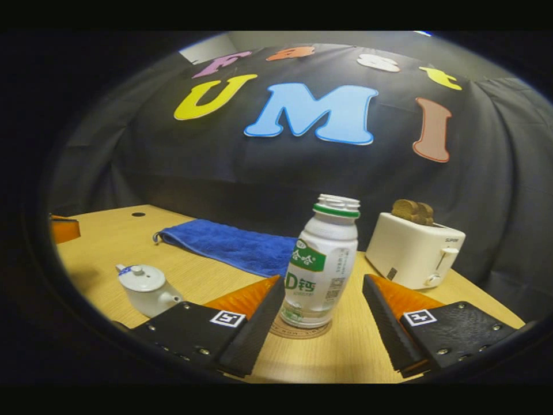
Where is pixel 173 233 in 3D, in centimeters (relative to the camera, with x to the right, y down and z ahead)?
(-24.7, 6.0, 39.7)

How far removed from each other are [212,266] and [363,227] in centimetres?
40.7

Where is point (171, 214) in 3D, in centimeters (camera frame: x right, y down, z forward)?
(-41.4, 2.0, 66.5)

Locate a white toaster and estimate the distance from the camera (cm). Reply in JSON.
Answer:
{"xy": [416, 251], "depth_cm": 25.2}

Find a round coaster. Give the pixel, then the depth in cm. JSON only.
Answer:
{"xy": [298, 330], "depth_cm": 17.9}

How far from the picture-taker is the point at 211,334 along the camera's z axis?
0.195 feet

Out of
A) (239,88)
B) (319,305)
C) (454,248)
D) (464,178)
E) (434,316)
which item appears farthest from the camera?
(239,88)

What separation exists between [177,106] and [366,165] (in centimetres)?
84.8

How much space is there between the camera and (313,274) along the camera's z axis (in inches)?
6.22

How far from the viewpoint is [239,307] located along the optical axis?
9.3 cm

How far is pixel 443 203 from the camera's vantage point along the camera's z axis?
0.397m

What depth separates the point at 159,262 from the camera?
0.301 m

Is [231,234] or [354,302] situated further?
[231,234]

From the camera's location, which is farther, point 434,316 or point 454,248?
point 454,248

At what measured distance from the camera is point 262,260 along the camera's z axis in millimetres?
381

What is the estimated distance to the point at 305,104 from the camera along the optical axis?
0.504 metres

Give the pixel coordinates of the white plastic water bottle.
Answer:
(318,262)

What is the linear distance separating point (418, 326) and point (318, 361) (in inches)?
5.65

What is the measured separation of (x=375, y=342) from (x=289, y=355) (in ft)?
0.356

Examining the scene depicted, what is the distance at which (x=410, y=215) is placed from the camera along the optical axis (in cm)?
31.6
